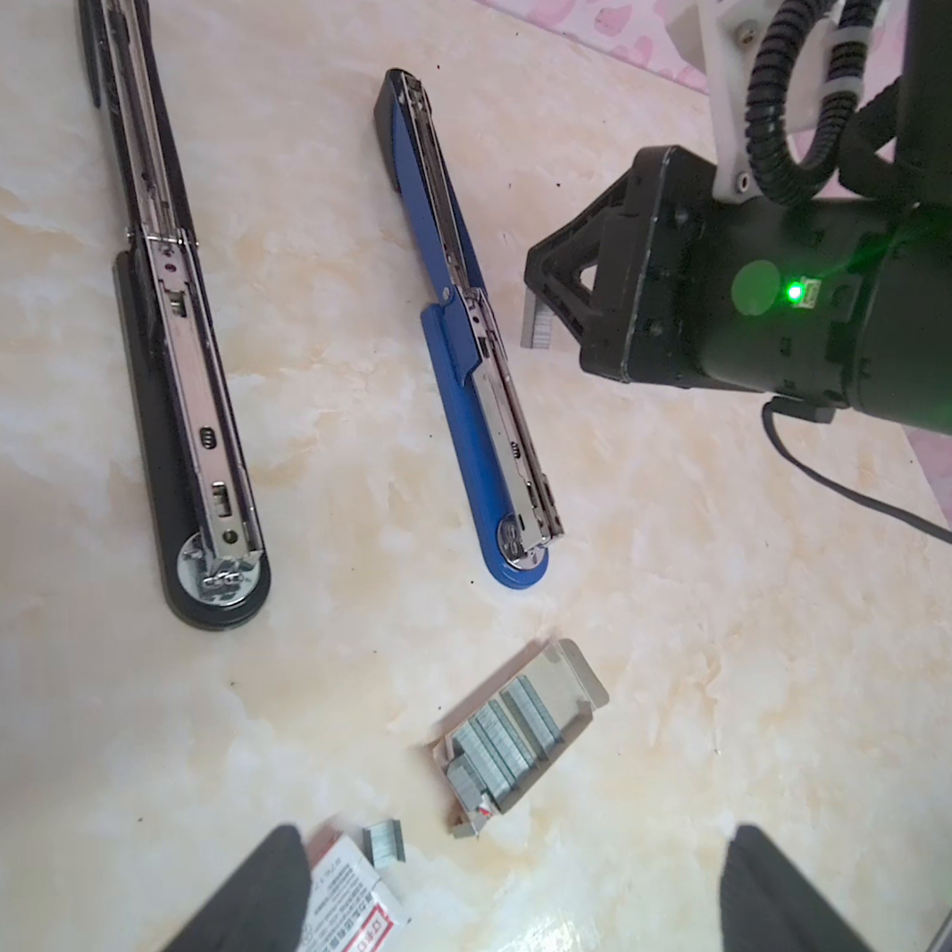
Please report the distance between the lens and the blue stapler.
11.8 inches.
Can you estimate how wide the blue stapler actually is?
1.5 inches.
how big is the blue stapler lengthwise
11.0 inches.
